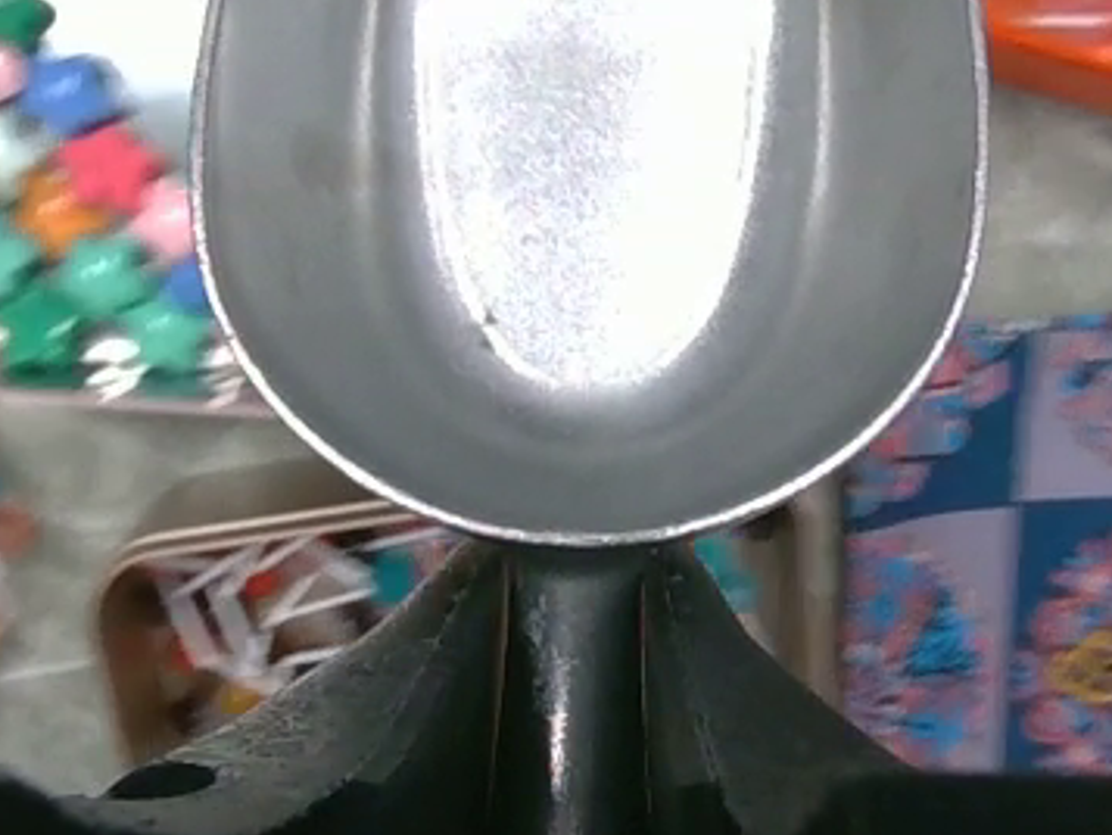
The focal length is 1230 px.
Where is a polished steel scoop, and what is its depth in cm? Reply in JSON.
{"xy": [590, 88], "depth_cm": 14.0}
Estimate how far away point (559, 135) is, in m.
0.139
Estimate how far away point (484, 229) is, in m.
0.137
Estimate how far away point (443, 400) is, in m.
0.127
